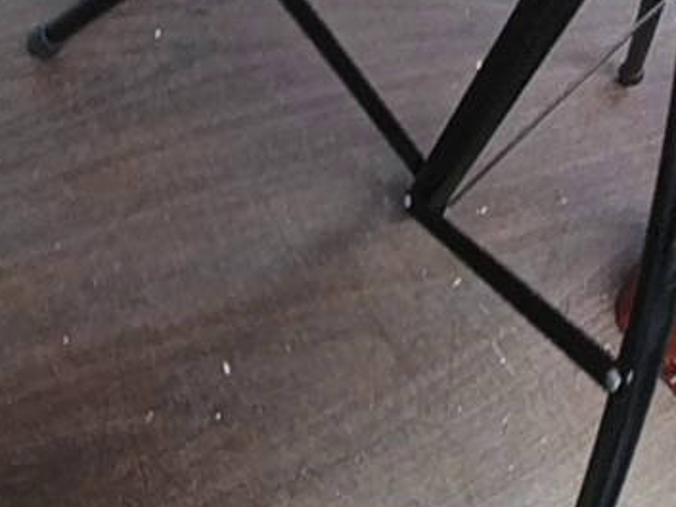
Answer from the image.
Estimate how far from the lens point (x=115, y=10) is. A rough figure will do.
35 centimeters
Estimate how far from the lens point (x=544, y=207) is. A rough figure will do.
35 centimeters
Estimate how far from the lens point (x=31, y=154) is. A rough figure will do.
30 centimeters
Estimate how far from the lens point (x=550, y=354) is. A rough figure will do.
31 centimeters
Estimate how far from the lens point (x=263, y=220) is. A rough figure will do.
31 centimeters
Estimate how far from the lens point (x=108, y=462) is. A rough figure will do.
24 centimeters
